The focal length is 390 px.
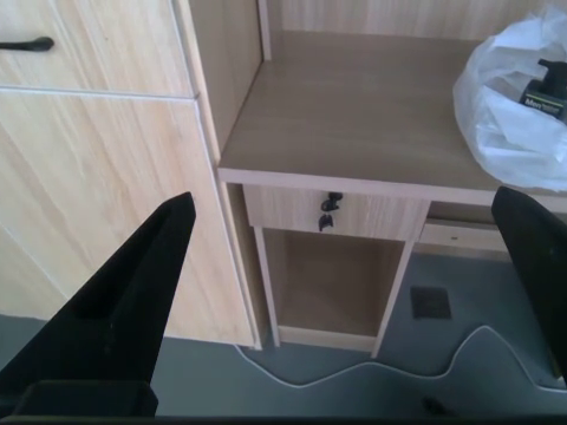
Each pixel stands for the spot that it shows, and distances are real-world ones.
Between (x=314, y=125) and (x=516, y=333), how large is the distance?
2.571 ft

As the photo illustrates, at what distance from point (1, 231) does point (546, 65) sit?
2.792 feet

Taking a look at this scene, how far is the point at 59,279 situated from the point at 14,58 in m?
0.466

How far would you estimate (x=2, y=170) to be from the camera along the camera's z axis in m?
0.568

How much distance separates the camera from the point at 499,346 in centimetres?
91.7

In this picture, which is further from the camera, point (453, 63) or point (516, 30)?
point (453, 63)

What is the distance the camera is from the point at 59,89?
18.04 inches

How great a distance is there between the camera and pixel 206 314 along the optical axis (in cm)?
79.7

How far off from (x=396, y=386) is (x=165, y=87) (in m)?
0.801

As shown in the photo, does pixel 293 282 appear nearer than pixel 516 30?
No

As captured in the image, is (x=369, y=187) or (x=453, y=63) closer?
(x=369, y=187)

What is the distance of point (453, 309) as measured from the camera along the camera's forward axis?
3.205ft

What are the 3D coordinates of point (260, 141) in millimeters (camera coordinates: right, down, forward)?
(-30, -100, 546)

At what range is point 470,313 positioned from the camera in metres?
0.968

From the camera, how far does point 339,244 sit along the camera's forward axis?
39.83 inches

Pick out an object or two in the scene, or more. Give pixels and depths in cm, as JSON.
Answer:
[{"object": "bag", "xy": [519, 130], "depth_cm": 42.9}]

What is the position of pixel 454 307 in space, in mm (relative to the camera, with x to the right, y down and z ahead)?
(447, 248, 981)

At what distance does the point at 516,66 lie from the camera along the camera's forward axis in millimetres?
586
